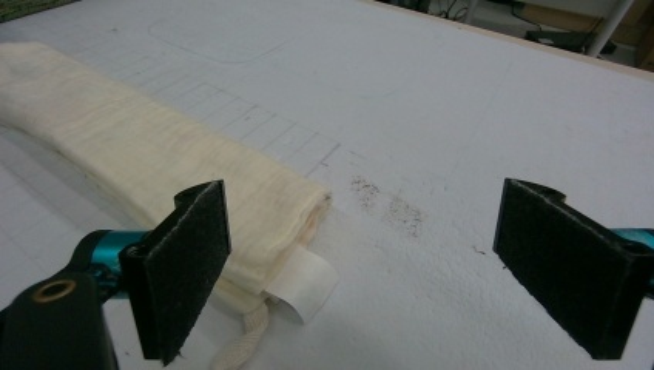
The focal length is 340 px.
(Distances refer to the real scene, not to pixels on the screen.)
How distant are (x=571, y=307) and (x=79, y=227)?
0.710 feet

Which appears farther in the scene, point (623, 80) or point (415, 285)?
point (623, 80)

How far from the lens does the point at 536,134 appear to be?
25.4cm

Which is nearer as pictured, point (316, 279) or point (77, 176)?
point (316, 279)

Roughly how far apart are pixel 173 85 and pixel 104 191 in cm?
12.4

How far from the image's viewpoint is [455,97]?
0.936ft

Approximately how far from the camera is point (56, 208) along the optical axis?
189mm

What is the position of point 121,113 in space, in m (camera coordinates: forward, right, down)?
(0.212, -0.131, -0.045)

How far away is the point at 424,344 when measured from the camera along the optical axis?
14.6cm

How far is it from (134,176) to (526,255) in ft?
0.586

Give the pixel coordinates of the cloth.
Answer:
[139, 145]

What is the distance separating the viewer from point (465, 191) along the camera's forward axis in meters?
0.210

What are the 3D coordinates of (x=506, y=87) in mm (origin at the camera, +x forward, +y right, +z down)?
(301, 162, -88)

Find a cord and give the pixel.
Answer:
[242, 343]

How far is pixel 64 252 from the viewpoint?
0.557 feet

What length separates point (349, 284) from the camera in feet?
0.535

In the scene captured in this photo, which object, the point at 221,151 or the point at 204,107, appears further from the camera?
the point at 204,107

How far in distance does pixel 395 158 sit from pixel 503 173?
72 millimetres

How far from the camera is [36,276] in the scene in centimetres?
16.0
